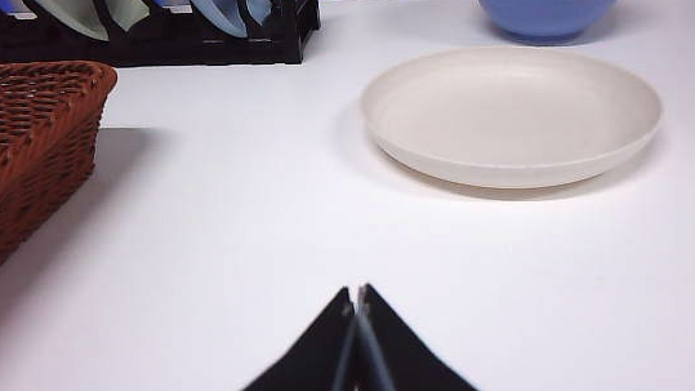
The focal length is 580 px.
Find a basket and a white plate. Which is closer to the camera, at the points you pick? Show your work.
Basket: pixel (18, 185), depth ~ 30.9 cm
White plate: pixel (497, 115), depth ~ 43.2 cm
Depths: 30.9 < 43.2
Answer: basket
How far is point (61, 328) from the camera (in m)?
0.28
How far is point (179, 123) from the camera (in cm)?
47.5
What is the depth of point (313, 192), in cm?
37.3
